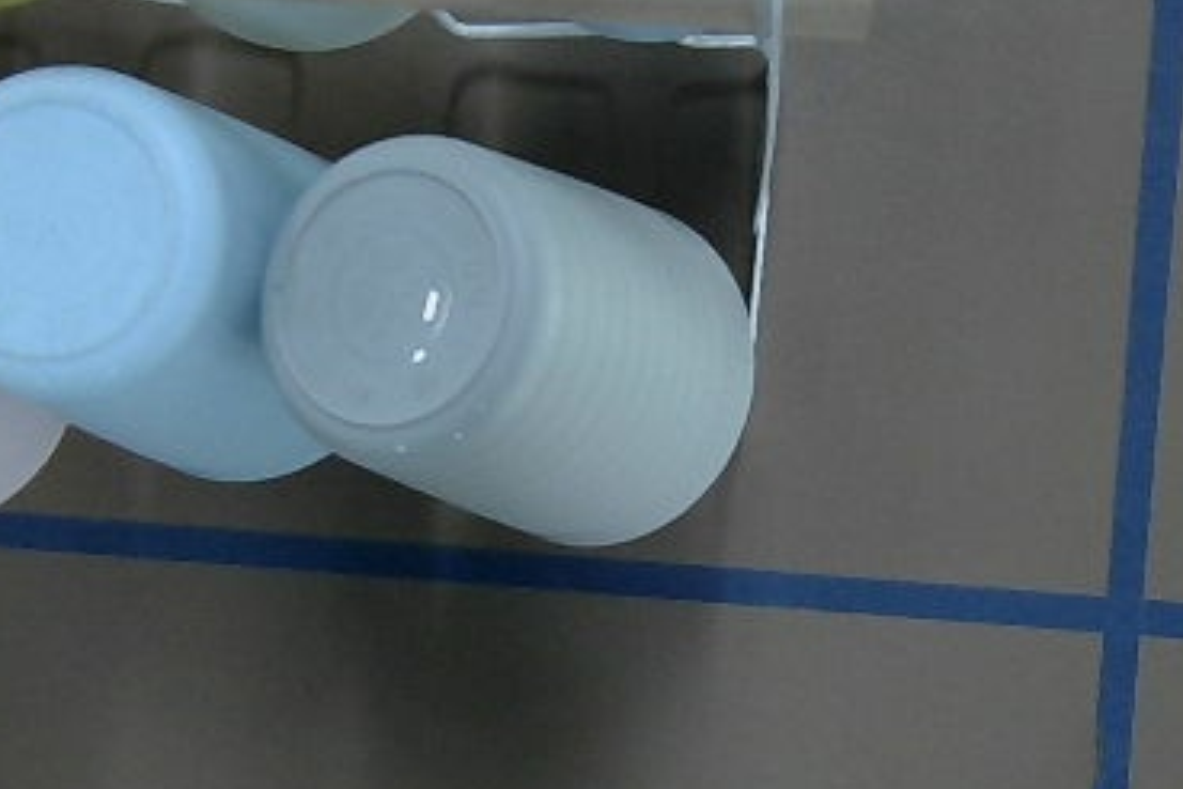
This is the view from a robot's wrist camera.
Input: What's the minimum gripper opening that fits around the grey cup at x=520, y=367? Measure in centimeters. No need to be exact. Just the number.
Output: 6
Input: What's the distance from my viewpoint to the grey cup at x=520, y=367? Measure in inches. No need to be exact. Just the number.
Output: 9
